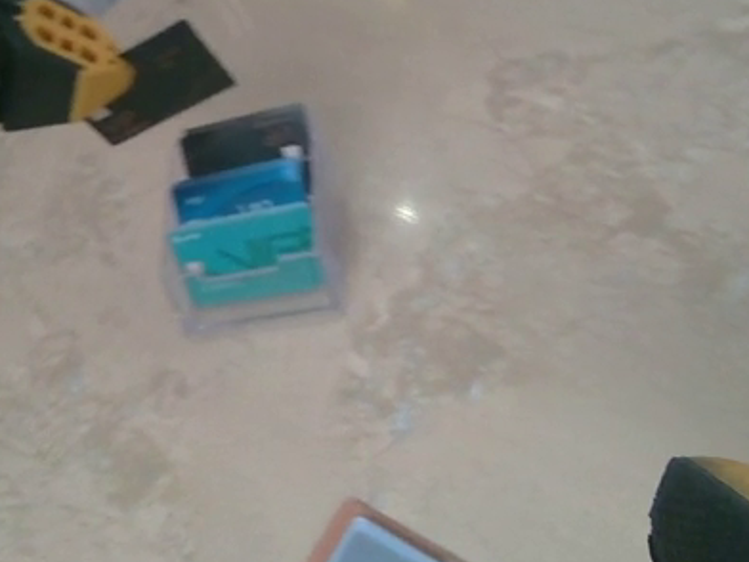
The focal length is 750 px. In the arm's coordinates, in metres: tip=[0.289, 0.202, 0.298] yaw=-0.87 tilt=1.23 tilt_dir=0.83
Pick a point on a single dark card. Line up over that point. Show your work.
Single dark card: at (163, 77)
Where the gripper would land: below the picture
Gap right in the picture ≈ -0.115 m
Gap up in the picture ≈ 0.290 m
Picture right, in the arm's axes = (cos(yaw), sin(yaw)) = (cos(-0.87), sin(-0.87)) = (0.645, -0.764)
Picture up, in the arm's axes = (-sin(yaw), cos(yaw)) = (0.764, 0.645)
Move = gap right · picture right + gap up · picture up = -0.115 · (0.645, -0.764) + 0.290 · (0.764, 0.645) = (0.147, 0.275) m
Goal = tip + move = (0.289, 0.202) + (0.147, 0.275) = (0.436, 0.477) m
Length of the move = √(0.147² + 0.275²) = 0.312 m
Already lined up (within 0.02 m)? 0.312 ≥ 0.02, so no
